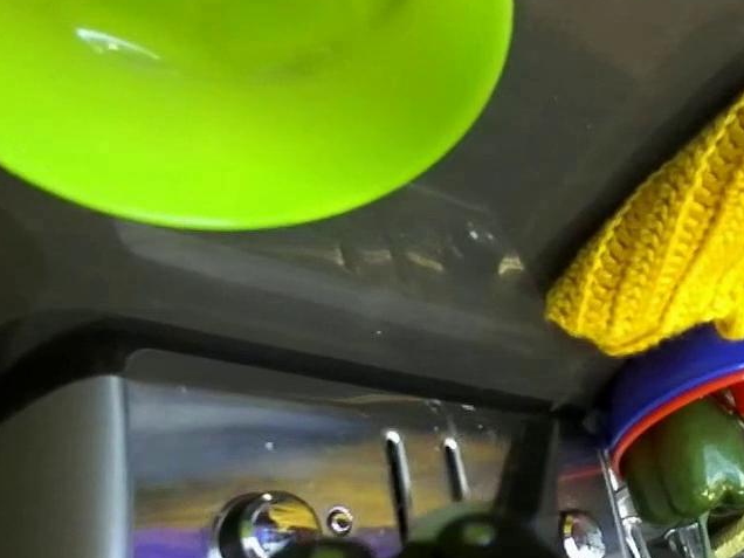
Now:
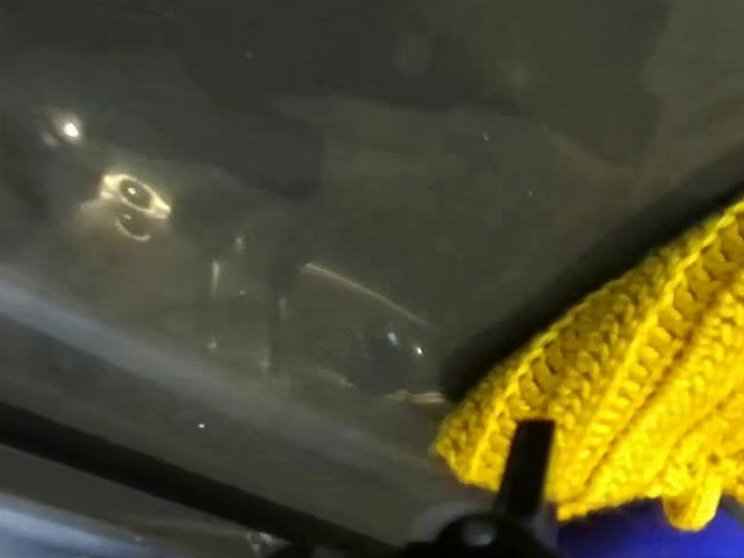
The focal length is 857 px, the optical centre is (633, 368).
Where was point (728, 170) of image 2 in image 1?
[726, 77]
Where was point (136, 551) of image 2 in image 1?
[367, 424]
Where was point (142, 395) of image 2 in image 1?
[339, 319]
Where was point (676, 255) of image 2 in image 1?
[699, 149]
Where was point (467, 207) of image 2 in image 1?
[544, 145]
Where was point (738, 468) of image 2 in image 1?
out of view
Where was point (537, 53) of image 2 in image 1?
[579, 35]
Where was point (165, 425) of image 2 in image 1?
[355, 336]
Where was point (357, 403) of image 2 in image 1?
[483, 294]
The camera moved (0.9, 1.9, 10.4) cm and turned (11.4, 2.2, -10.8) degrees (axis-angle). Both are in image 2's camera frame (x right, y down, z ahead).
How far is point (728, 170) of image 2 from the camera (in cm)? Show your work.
Match in image 1: (726, 77)
Lens distortion: small
With the camera's turn undone = (726, 77) rotated by (-11.4, -2.2, 10.8) degrees = (724, 275)
Shift in y = 275 - 170 = 105 px
Pixels from centre = 275 - 368 = -93 px
Depth = (focal length × move down - pixels from centre × move ahead) / shift = (857 × 1.9 - (-93) × 10.4) / 105 = (1628.3 - (-967.2)) / 105 = 2595.5 / 105 = 24.7 cm
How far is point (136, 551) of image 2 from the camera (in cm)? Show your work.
Match in image 1: (367, 424)
Lens distortion: small
With the camera's turn undone = (367, 424) rotated by (-11.4, -2.2, 10.8) degrees = (300, 544)
Shift in x = 300 - 136 = 164 px
Pixels from centre = 300 - 633 = -333 px
Depth = (focal length × move right - pixels from centre × move ahead) / shift = (857 × 0.9 - (-333) × 10.4) / 164 = (771.3 - (-3463.2)) / 164 = 4234.5 / 164 = 25.8 cm
